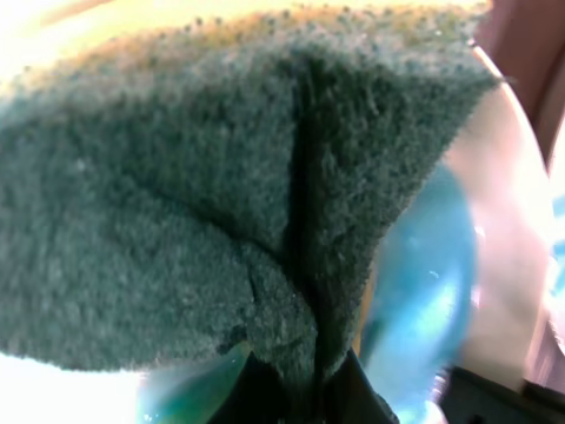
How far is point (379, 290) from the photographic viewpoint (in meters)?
0.115

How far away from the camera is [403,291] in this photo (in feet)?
0.393

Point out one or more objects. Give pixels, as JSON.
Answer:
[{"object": "sponge", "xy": [198, 177]}]

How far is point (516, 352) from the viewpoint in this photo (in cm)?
13.0

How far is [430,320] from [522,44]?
9.1 centimetres

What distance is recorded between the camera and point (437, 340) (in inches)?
5.12

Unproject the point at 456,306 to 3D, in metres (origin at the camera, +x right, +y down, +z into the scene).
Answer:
(0.061, 0.033, 0.130)

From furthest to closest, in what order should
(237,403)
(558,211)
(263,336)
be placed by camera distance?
(558,211) → (263,336) → (237,403)

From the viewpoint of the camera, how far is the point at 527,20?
0.348 ft

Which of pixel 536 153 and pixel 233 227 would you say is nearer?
pixel 233 227

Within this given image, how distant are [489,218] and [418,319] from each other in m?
0.041

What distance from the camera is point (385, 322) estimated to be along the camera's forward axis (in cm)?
11.9

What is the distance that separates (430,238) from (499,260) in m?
0.029

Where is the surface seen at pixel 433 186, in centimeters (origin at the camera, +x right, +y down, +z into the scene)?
(4.7, -0.8, 11.7)

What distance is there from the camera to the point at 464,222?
12.3 cm

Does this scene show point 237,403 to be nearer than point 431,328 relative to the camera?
Yes

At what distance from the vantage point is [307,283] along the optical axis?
0.088 meters
